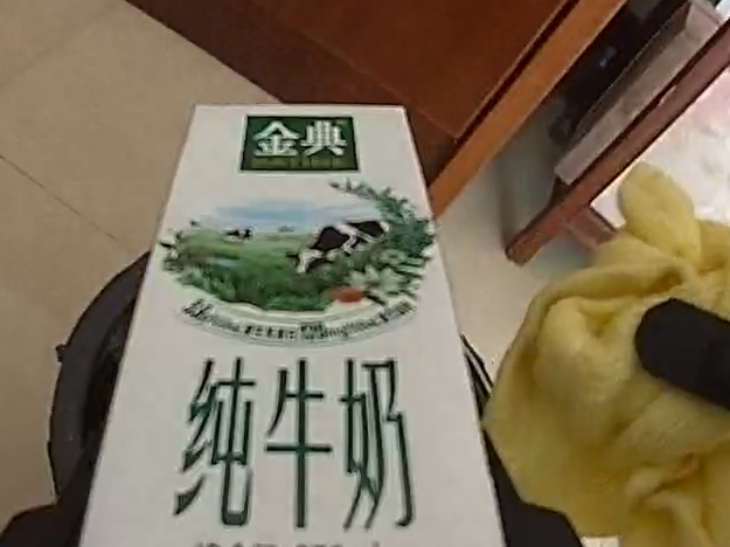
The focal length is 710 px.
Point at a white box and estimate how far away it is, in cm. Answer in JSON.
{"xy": [294, 514], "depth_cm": 8.4}
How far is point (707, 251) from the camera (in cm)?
16.3
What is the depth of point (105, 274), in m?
0.611
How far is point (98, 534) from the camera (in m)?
0.081
